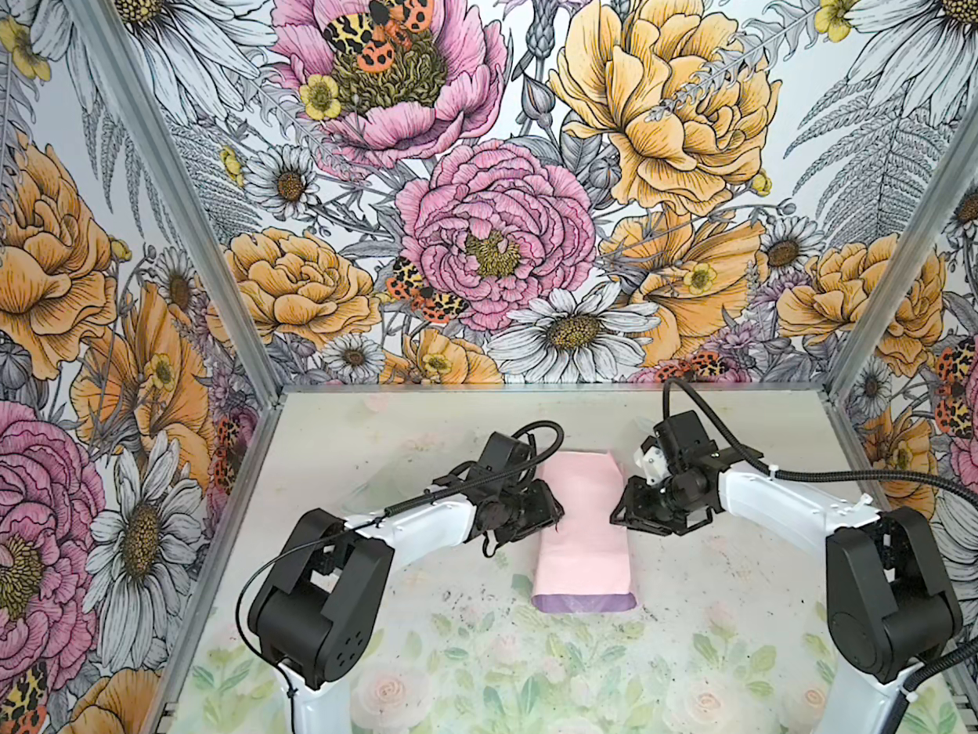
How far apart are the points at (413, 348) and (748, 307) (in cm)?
67.0
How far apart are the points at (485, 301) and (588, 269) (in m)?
0.20
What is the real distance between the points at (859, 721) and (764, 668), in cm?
29.4
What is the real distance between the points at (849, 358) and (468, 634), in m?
0.93
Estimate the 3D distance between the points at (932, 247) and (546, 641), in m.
0.91
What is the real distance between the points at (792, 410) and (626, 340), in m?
0.38
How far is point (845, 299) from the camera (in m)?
1.13
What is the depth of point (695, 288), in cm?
111.4
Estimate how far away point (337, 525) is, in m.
0.55
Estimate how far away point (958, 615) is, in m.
0.52
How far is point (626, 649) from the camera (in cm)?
89.0
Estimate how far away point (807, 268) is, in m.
1.08
